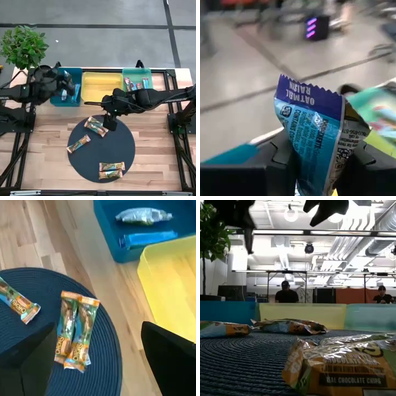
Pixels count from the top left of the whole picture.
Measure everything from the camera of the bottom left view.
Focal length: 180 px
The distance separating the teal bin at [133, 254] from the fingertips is 28.7 cm.
